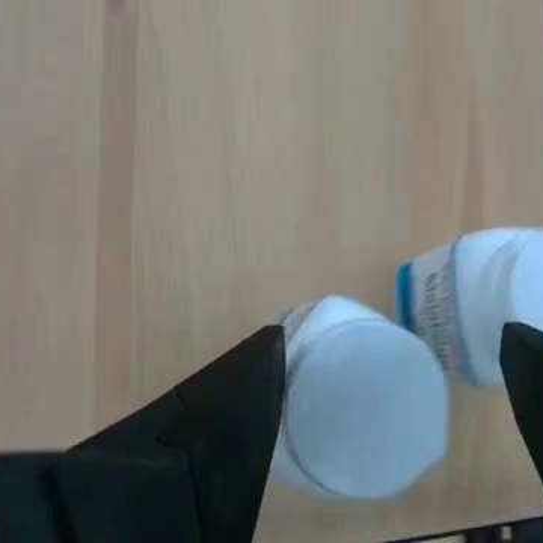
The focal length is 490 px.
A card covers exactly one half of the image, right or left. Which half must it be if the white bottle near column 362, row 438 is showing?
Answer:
left
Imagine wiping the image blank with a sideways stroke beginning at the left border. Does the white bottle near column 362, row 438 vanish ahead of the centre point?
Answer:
no
